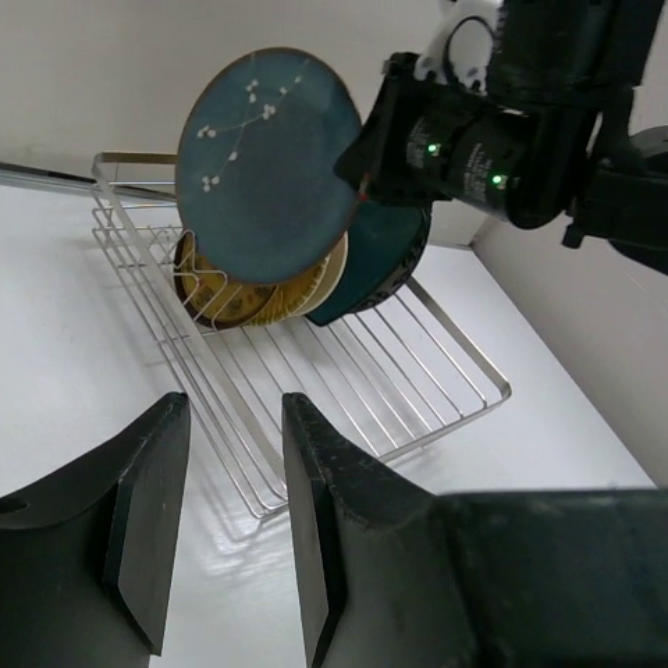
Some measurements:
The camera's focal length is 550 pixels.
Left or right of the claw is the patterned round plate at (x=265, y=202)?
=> Right.
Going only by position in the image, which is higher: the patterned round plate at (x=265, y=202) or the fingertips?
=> The patterned round plate at (x=265, y=202).
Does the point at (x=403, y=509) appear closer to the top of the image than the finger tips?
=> No.
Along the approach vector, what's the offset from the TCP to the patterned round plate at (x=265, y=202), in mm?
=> About 334 mm.
